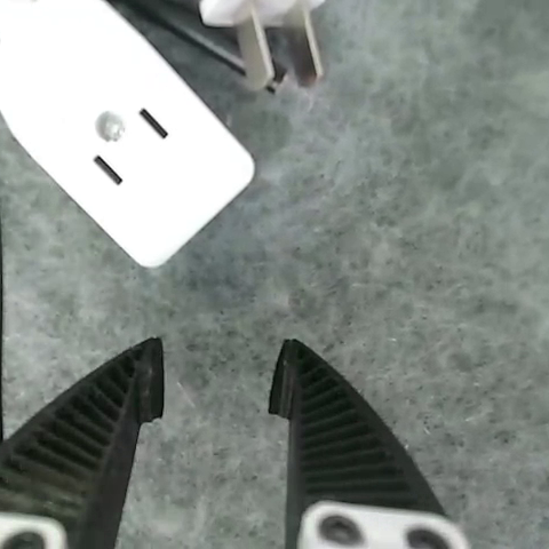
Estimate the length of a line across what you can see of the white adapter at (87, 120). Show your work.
Physical size: about 3.0 cm
Endpoints: (40, 164), (158, 54)
Apparent size = sqrt((158 - 40)^2 + (164 - 54)^2) = 161 px
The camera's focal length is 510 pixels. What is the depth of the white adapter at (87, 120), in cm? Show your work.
Distance from the camera = focal length * physical size / apparent size = 510 * 3.0 / 161 = 9.5 cm
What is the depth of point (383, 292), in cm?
12.9
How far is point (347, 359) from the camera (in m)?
0.133
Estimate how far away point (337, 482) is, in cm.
8.1
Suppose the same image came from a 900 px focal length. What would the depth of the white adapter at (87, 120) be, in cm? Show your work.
Distance from the camera = focal length * physical size / apparent size = 900 * 3.0 / 161 = 16.8 cm
